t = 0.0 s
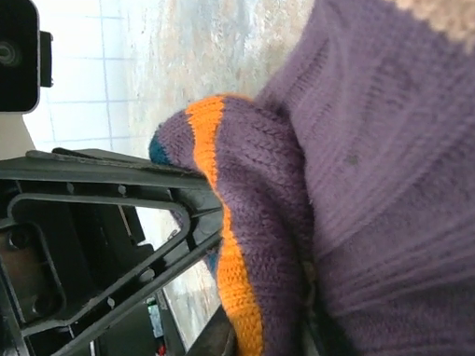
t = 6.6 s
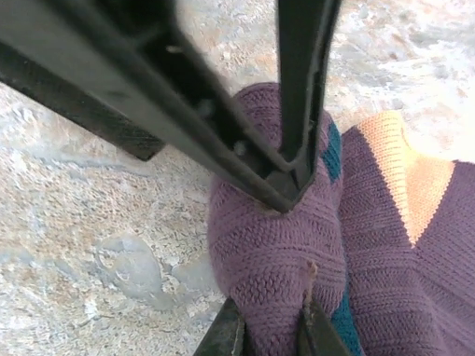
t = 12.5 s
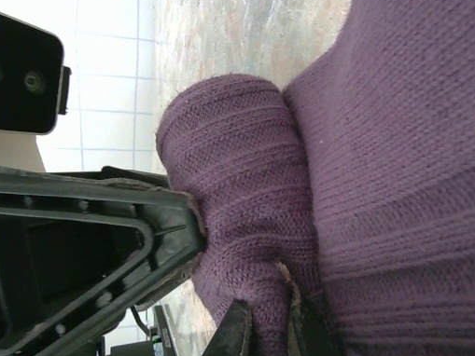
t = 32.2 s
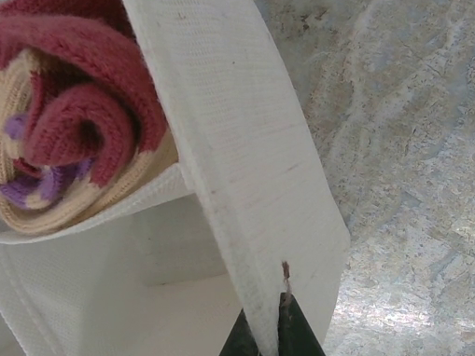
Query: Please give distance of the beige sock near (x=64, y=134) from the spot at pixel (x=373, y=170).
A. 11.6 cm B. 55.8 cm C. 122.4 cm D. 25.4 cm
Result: A
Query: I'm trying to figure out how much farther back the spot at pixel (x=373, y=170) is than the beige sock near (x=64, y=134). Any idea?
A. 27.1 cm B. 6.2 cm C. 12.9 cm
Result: B
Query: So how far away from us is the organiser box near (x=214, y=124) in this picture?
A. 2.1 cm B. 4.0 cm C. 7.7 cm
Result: C
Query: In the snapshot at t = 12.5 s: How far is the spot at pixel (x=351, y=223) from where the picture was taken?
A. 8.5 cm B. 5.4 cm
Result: A
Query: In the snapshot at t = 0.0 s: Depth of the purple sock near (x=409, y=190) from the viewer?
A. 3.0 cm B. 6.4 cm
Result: B
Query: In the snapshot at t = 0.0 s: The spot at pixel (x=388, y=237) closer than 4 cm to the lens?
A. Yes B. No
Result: B
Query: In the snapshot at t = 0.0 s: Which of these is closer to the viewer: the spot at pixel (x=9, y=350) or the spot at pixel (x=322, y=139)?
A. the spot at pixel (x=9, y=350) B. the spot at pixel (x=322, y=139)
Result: B
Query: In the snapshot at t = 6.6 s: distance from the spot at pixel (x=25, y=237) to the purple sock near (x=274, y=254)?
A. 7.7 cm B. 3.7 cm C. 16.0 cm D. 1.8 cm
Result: A
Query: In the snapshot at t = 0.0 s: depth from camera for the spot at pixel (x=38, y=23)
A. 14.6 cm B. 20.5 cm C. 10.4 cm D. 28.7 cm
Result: A
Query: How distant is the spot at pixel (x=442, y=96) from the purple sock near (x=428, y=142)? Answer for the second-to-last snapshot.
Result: 0.9 cm
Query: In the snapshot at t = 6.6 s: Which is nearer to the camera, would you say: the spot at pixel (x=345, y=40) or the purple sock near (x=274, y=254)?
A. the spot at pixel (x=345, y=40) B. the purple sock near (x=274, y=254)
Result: B
